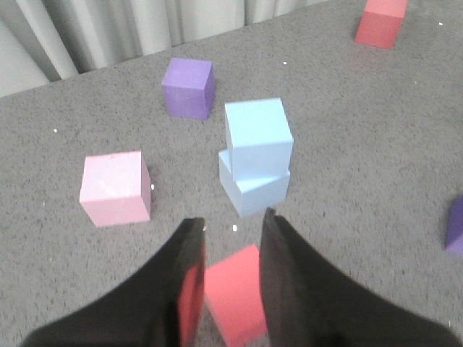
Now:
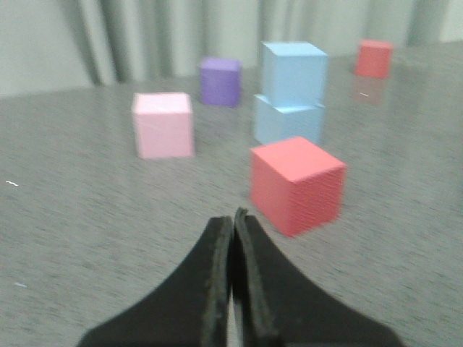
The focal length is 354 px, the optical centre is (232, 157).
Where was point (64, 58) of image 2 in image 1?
[7, 61]
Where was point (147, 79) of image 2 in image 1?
[111, 64]
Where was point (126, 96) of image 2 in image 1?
[85, 102]
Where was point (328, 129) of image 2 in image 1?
[303, 162]
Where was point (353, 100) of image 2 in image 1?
[342, 101]
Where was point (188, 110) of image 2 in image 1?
[138, 192]
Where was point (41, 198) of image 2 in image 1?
[1, 296]
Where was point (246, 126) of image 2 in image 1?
[214, 160]
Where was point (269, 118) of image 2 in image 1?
[231, 185]
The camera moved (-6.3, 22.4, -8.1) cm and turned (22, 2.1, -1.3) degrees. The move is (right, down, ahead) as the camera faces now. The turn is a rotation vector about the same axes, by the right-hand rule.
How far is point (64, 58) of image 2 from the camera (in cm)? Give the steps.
Same point in image 1: (7, 61)
Lens distortion: small
Without the rotation = (7, 61) rotated by (-22, -2.1, 1.3) degrees = (-4, 194)
Shift in y = 194 - 58 = 136 px
Pixels from centre = 194 - 157 = 37 px
Depth = (focal length * move down - pixels from centre * move ahead) / shift = (354 * 22.4 - 37 * (-8.1)) / 136 = (7929.6 - (-299.7)) / 136 = 8229.3 / 136 = 60.5 cm
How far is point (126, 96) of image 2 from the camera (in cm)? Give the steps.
Same point in image 1: (85, 102)
Lens distortion: small
Without the rotation = (85, 102) rotated by (-22, -2.1, 1.3) degrees = (67, 236)
Shift in y = 236 - 96 = 140 px
Pixels from centre = 236 - 157 = 79 px
Depth = (focal length * move down - pixels from centre * move ahead) / shift = (354 * 22.4 - 79 * (-8.1)) / 140 = (7929.6 - (-639.9)) / 140 = 8569.5 / 140 = 61.2 cm
